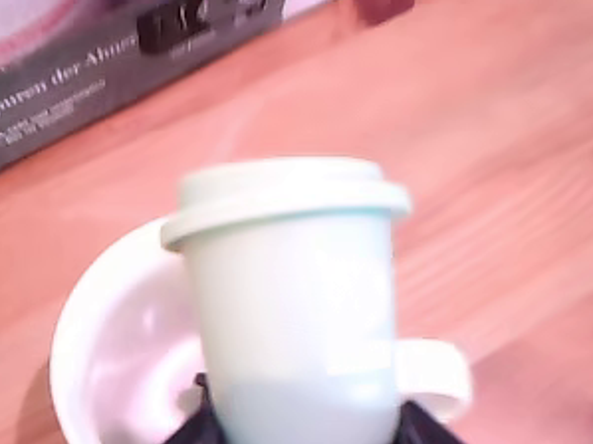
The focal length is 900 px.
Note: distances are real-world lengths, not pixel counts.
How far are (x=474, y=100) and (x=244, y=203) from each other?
0.266 meters

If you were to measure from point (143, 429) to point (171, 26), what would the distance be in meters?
0.144

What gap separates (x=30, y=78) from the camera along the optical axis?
0.981 feet

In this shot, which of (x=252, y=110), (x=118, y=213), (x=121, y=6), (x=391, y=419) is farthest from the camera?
(x=252, y=110)

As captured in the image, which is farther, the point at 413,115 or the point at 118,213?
the point at 413,115

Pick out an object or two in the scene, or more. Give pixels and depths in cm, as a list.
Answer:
- pale grey-green coffee capsule (292, 328): 11.4 cm

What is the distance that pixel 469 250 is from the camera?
1.077 feet

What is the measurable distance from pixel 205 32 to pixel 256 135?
4.4cm

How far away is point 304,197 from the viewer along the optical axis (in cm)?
10.9

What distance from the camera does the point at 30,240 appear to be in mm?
320

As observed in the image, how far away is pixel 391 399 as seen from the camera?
12.2 centimetres

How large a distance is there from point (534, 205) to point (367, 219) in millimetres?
236

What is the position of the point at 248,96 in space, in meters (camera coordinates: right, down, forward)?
(-0.019, -0.050, 0.355)

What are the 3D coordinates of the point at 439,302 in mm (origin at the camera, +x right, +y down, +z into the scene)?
(50, 28, 318)

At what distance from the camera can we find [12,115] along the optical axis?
309 millimetres

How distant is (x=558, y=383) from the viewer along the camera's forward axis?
0.307m

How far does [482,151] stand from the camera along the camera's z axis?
0.349 meters

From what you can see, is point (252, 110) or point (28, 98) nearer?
point (28, 98)
